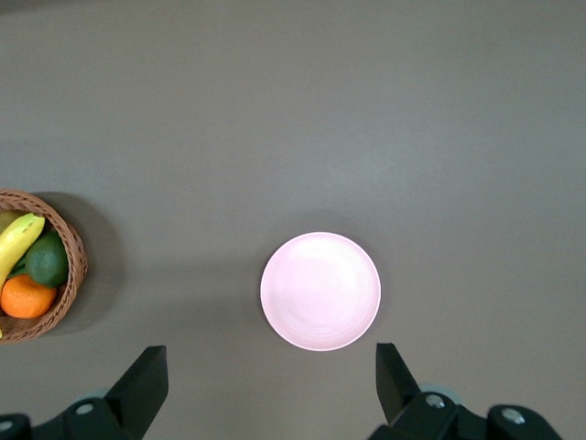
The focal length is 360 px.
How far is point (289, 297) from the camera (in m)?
0.597
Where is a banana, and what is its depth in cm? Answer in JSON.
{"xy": [25, 229], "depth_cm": 52.8}
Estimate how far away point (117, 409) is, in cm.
11.2
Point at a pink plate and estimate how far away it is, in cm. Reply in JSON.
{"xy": [320, 284], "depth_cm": 59.5}
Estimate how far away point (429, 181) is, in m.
0.588
